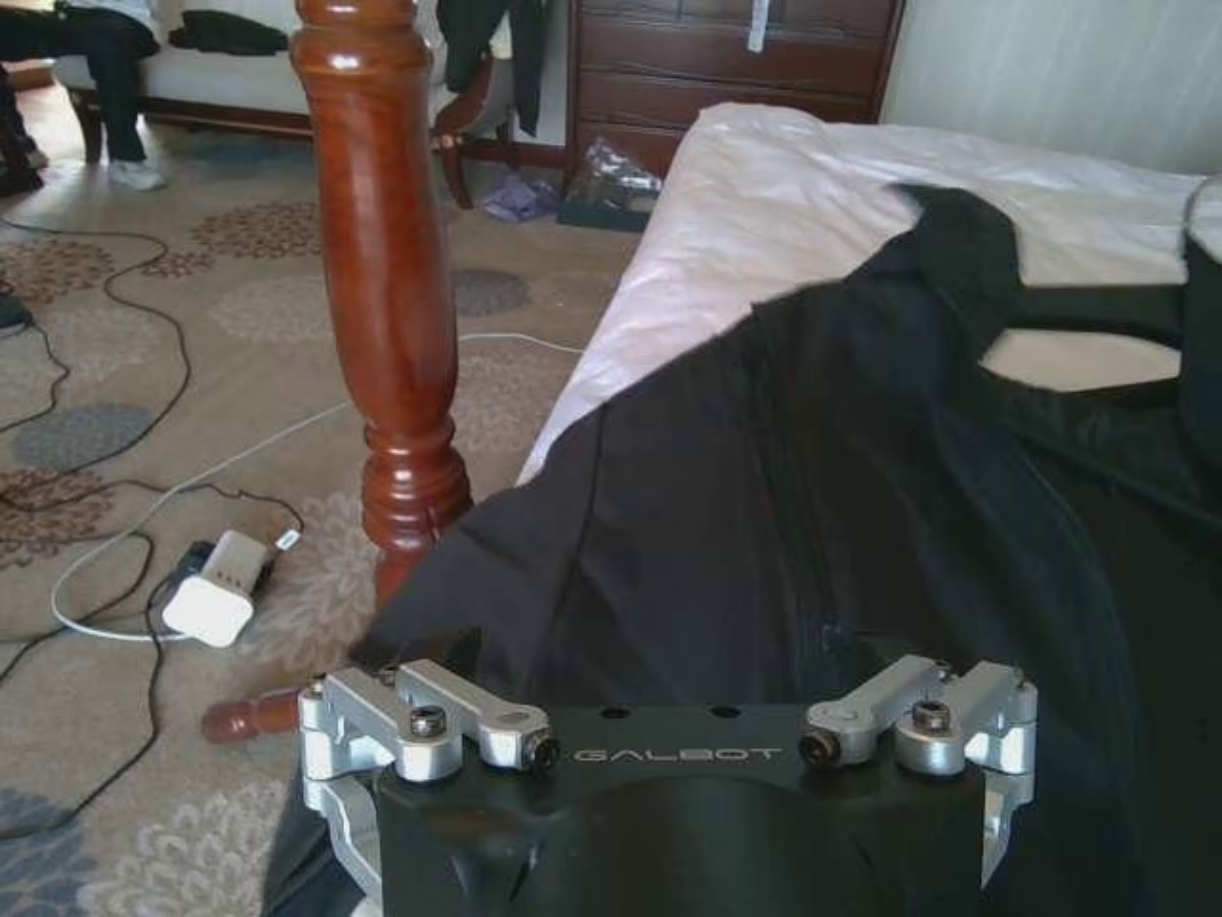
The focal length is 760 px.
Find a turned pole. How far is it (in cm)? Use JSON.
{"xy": [363, 62], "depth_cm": 47.1}
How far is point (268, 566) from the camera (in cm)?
125.4
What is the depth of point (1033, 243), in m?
0.913
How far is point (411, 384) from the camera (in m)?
0.604
